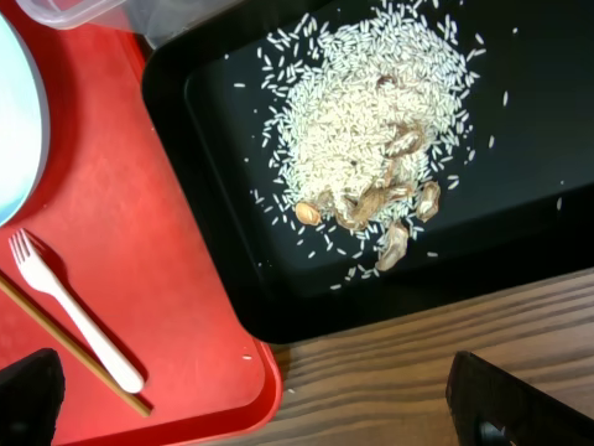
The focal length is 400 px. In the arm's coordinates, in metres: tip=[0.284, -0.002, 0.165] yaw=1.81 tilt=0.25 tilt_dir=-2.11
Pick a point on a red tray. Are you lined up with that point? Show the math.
Red tray: at (105, 212)
Where the gripper would land: (305, 211)
Error right in the picture ~ -0.144 m
Error up in the picture ~ -0.009 m
Picture right, in the arm's axes = (cos(yaw), sin(yaw)) = (cos(1.81), sin(1.81)) = (-0.237, 0.972)
Picture up, in the arm's axes = (-sin(yaw), cos(yaw)) = (-0.972, -0.237)
Move = error right * picture right + error up * picture up = -0.144 * (-0.237, 0.972) + (-0.009) * (-0.972, -0.237) = (0.043, -0.138) m
New position = tip + move = (0.284, -0.002) + (0.043, -0.138) = (0.327, -0.140) m
Distance to move = sqrt(0.043**2 + (-0.138)**2) = 0.145 m
Lined up (within 0.02 m)? 0.145 >= 0.02, so no
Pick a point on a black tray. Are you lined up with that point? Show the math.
Black tray: at (571, 154)
Where the gripper would land: (305, 211)
Error right in the picture ~ 0.145 m
Error up in the picture ~ 0.039 m
Picture right, in the arm's axes = (cos(yaw), sin(yaw)) = (cos(1.81), sin(1.81)) = (-0.237, 0.972)
Picture up, in the arm's axes = (-sin(yaw), cos(yaw)) = (-0.972, -0.237)
Move = error right * picture right + error up * picture up = 0.145 * (-0.237, 0.972) + 0.039 * (-0.972, -0.237) = (-0.072, 0.132) m
New position = tip + move = (0.284, -0.002) + (-0.072, 0.132) = (0.212, 0.130) m
Distance to move = sqrt((-0.072)**2 + 0.132**2) = 0.150 m
Lined up (within 0.02 m)? 0.150 >= 0.02, so no
